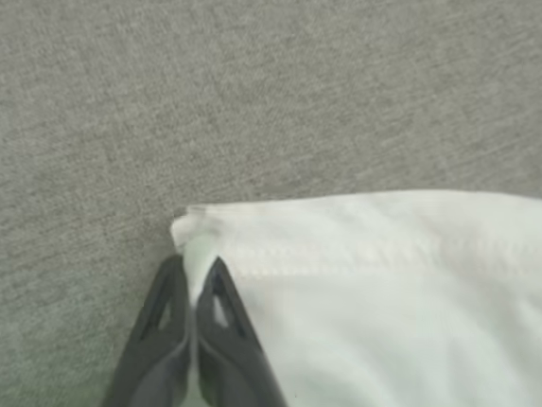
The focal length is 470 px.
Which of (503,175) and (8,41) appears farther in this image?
(503,175)

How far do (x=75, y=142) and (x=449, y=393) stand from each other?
100mm

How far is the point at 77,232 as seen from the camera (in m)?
0.093

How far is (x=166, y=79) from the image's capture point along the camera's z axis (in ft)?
0.357

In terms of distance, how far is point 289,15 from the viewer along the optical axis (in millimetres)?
123

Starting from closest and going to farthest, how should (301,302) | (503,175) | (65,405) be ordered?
(65,405) → (301,302) → (503,175)

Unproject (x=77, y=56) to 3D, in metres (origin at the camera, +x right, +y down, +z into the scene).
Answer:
(-0.045, -0.035, 0.105)

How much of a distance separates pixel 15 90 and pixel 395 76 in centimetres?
9.2

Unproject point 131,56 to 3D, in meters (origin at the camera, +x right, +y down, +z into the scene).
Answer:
(-0.033, -0.035, 0.108)

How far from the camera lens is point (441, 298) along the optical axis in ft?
0.372

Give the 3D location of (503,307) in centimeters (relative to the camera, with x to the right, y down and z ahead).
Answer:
(5.2, 2.4, 11.6)

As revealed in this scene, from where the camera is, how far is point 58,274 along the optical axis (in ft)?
0.293

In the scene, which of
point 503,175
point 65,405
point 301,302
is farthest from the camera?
point 503,175

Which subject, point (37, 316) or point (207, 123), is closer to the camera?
point (37, 316)

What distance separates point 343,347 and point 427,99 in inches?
2.53

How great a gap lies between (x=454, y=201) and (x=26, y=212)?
0.318 ft

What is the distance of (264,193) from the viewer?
0.106 metres

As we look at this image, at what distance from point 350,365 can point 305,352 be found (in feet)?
0.034

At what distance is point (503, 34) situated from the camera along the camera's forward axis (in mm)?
138

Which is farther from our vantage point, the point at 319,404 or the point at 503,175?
the point at 503,175

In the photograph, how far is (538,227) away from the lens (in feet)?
0.400

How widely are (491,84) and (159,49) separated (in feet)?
0.276

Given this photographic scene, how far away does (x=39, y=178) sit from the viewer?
0.094 metres
